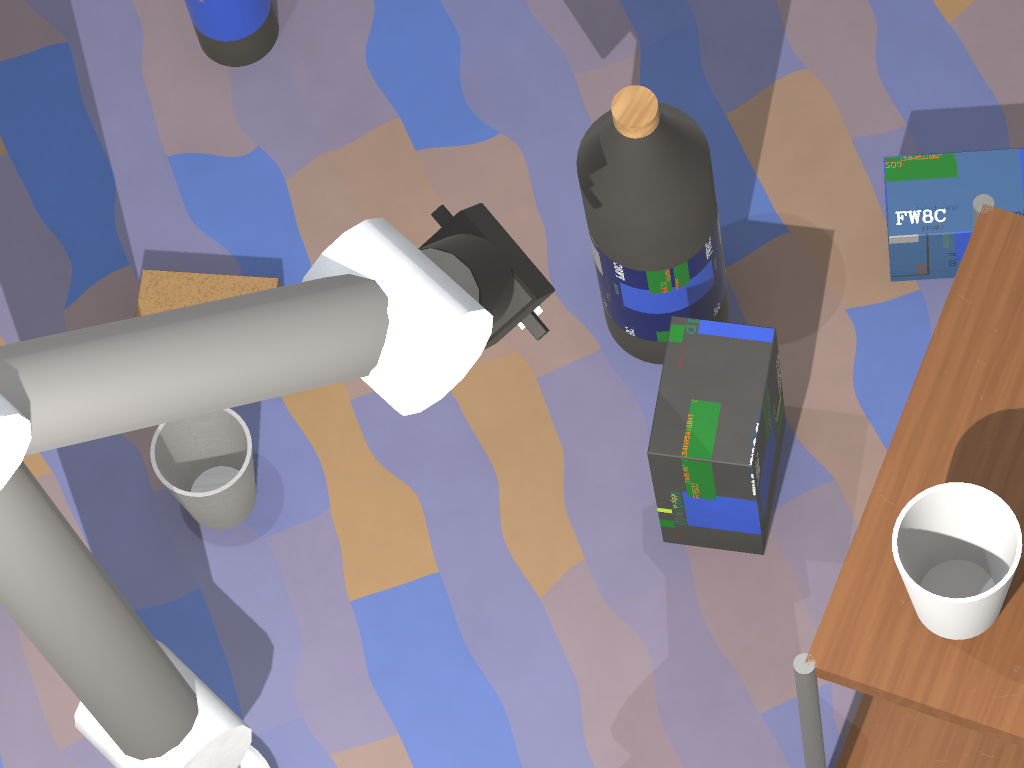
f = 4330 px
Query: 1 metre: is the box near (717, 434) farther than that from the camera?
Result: yep
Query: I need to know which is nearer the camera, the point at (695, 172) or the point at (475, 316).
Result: point at (475, 316)
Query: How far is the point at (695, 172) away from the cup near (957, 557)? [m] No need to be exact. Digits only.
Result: 0.3
